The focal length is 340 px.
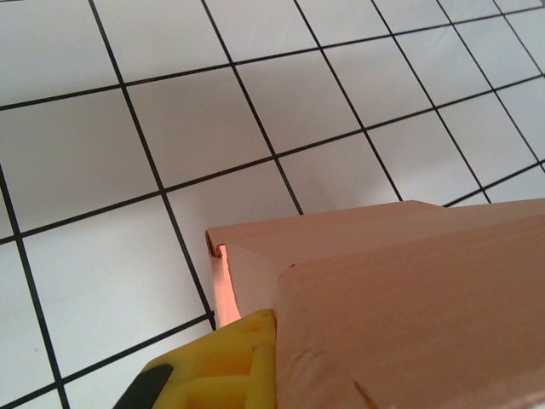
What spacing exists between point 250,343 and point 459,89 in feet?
1.371

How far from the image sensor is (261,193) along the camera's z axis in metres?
0.282

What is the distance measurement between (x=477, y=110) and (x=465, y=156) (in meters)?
0.069

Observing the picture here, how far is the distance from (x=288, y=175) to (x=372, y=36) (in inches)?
8.21

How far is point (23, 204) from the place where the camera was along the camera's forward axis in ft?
0.767

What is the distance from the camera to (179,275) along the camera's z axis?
0.807ft

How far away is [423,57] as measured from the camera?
386 millimetres

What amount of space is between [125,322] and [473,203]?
1.091 feet

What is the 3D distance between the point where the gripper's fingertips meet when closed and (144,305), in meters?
0.170

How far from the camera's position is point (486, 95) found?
1.295 ft

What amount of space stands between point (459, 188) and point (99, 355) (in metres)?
0.347

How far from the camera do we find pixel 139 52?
294mm

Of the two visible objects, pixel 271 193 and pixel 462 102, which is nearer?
pixel 271 193

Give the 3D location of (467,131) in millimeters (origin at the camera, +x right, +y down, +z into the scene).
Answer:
(216, -82, 368)

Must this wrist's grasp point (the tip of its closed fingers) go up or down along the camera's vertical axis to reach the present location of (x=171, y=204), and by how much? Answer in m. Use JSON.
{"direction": "up", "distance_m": 0.036}

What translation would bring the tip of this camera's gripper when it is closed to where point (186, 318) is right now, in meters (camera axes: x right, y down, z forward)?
(-0.062, 0.045, 0.145)

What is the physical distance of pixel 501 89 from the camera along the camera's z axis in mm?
405

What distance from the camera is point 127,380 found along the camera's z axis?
218mm

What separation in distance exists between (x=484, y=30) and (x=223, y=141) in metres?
0.390

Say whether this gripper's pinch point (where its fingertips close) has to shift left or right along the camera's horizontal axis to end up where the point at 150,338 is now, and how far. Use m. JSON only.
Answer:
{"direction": "left", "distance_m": 0.084}

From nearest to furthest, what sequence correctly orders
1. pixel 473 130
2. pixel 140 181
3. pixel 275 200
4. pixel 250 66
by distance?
1. pixel 140 181
2. pixel 275 200
3. pixel 250 66
4. pixel 473 130

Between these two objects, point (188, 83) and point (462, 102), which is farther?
point (462, 102)

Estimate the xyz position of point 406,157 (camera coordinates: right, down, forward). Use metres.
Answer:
(0.135, -0.049, 0.334)

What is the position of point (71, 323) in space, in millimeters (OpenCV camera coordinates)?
(-131, 77, 219)

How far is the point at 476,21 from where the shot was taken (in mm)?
434

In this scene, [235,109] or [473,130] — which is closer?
[235,109]

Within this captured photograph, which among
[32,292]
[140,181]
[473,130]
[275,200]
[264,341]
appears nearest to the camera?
[264,341]
